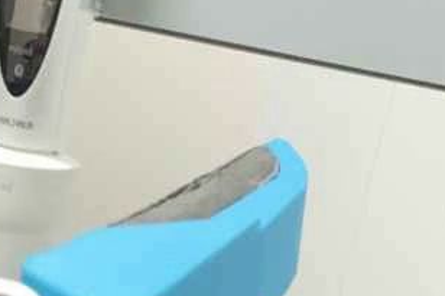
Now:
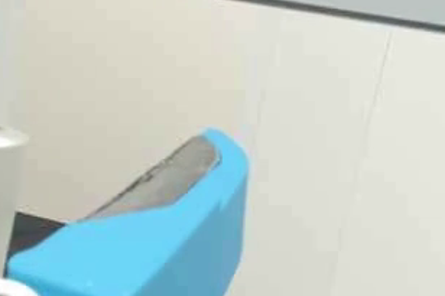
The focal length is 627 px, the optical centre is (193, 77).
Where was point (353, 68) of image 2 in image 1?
[362, 114]
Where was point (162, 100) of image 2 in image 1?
[180, 136]
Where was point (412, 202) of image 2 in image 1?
[411, 239]
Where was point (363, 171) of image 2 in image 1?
[368, 209]
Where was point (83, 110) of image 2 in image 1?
[102, 142]
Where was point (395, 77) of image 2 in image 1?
[399, 124]
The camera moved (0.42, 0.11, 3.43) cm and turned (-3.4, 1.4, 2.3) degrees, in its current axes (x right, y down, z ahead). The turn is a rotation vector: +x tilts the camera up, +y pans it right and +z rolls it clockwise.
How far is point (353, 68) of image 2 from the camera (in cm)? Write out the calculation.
Match in image 1: (362, 114)
Lens distortion: small
Corrected for the turn = (362, 114) rotated by (3.4, -1.4, -2.3) degrees = (346, 70)
Shift in x = 346 - 353 = -7 px, too small to triangulate
Depth ~ 33.2 cm
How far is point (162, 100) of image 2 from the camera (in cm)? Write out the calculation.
Match in image 1: (180, 136)
Lens distortion: small
Corrected for the turn = (180, 136) rotated by (3.4, -1.4, -2.3) degrees = (166, 99)
Shift in x = 166 - 162 = 4 px, too small to triangulate
Depth ~ 99.7 cm
